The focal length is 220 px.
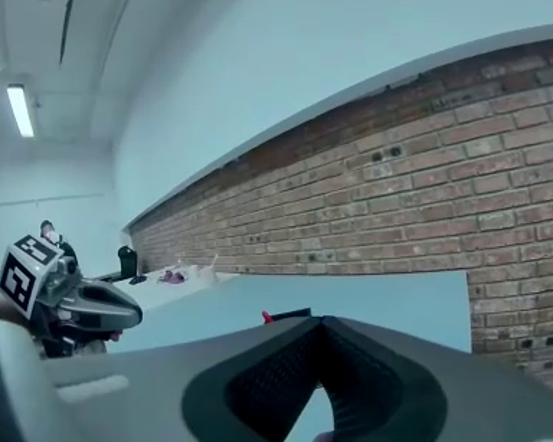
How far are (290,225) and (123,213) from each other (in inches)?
128.16

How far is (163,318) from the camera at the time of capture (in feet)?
2.643

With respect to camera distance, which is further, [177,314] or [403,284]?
[177,314]

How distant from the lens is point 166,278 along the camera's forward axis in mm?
1512

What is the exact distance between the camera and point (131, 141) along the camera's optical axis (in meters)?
2.361

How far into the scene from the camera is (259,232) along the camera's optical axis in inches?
45.04

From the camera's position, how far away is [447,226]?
0.538 meters

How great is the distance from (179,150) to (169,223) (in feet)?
2.960

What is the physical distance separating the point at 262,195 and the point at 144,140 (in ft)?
5.371

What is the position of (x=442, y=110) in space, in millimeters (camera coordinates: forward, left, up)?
(487, -487, 340)

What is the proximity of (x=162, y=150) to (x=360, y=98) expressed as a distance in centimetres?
155.0

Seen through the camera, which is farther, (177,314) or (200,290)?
(200,290)

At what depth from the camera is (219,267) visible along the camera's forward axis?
149.5 centimetres

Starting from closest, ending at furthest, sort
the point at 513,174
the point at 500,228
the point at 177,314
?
1. the point at 513,174
2. the point at 500,228
3. the point at 177,314

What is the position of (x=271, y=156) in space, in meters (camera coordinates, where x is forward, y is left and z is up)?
(1.007, 0.029, 0.303)

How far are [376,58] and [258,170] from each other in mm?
731

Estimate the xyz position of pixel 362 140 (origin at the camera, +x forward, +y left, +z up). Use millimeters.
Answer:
(694, -294, 287)

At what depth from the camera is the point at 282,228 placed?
1025 mm

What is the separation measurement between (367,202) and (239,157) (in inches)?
29.39

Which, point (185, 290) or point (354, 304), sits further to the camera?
point (185, 290)

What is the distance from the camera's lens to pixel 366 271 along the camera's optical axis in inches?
29.87

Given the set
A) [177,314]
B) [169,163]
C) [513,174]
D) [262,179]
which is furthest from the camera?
[169,163]

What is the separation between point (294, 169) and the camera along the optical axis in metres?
0.925
